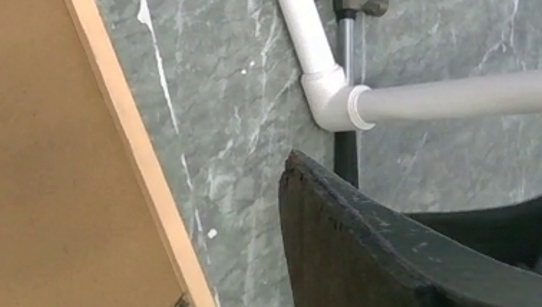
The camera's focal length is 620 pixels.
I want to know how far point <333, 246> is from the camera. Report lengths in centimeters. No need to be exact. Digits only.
11
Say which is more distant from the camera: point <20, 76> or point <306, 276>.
point <20, 76>
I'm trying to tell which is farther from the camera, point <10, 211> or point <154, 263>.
point <154, 263>
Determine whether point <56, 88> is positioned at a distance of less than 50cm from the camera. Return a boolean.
True
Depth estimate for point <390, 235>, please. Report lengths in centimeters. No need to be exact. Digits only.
10
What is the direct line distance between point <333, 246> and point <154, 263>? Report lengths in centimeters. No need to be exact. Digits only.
33
